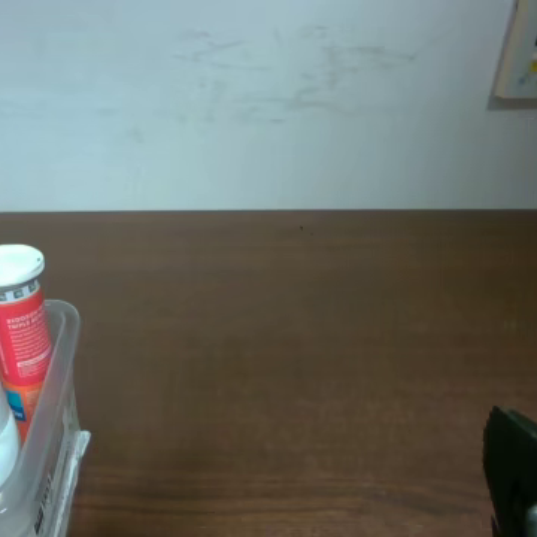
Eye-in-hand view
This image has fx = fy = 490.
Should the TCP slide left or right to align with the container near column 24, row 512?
left
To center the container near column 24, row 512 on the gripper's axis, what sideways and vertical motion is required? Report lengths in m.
0.069 meters to the left and 0.083 meters down
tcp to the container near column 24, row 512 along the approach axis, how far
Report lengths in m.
0.050 meters
